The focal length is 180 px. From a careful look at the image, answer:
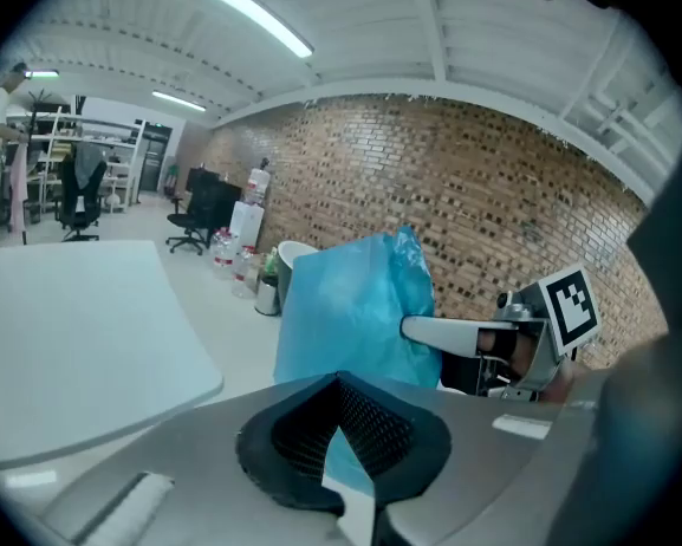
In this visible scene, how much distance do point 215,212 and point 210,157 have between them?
101.42 inches

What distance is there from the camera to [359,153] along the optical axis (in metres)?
1.531

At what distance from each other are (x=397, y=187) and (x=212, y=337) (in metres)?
1.805

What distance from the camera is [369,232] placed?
1.545 meters

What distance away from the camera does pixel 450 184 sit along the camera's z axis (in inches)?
46.91

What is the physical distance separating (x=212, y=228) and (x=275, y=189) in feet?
3.661

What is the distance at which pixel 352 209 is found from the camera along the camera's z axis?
1.610 m

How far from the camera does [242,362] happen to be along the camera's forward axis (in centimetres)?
91.8

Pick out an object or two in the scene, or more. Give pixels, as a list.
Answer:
- bag [356,309]

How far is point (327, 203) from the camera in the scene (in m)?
1.740

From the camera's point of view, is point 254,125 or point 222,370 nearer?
point 222,370

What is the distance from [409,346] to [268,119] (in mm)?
3398

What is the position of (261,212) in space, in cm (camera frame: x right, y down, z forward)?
(-100.8, -78.8, 209.9)

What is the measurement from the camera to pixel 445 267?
1253 mm

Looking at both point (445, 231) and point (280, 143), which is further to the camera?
point (280, 143)

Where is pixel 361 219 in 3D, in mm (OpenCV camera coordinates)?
(184, -487, 1576)

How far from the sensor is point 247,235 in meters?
2.059

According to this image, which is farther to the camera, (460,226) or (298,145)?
(298,145)
